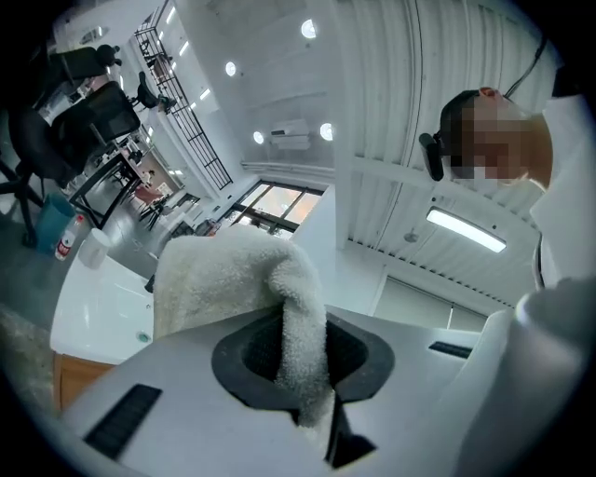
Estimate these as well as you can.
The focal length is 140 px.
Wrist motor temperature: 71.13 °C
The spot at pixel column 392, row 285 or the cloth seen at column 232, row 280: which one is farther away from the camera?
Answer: The spot at pixel column 392, row 285 is the farther one.
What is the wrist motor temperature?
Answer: The wrist motor temperature is 71.13 °C.
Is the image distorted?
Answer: Yes, it has strong fisheye distortion with dark, rounded corners.
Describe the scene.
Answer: A fluffy white cloth is held by a dark gripper at the bottom of a wide, fisheye view. Behind it is a bright indoor workspace with office chairs and tables on the left and ceiling lights overhead. A person with a pixelated face is on the right.
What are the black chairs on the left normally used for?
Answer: They are normally used for sitting on, such as when working at a desk.
